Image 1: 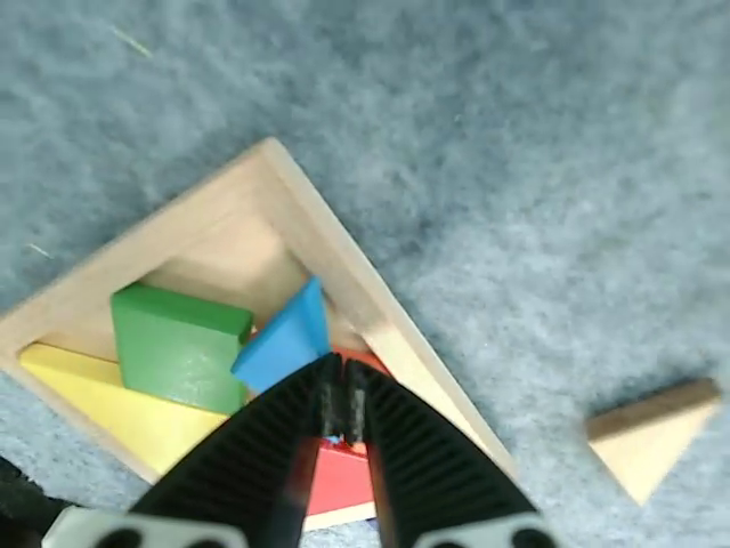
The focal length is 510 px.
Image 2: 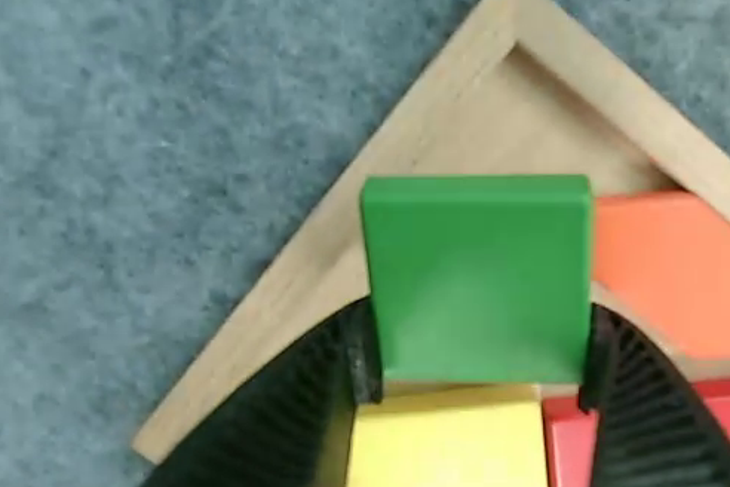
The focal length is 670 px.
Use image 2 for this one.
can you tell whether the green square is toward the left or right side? right
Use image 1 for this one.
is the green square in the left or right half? left
